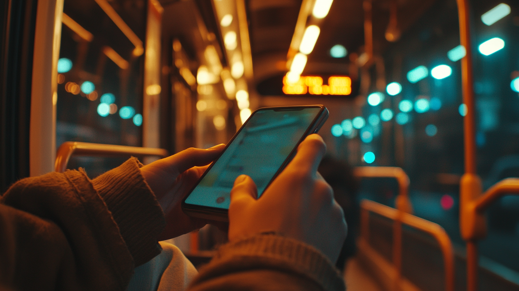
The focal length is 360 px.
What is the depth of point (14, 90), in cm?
41.2
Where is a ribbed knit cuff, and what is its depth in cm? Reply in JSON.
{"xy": [132, 209], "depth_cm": 29.0}
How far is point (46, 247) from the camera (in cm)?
24.2
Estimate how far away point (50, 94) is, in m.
0.41
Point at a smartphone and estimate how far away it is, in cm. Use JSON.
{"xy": [253, 156], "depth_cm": 34.3}
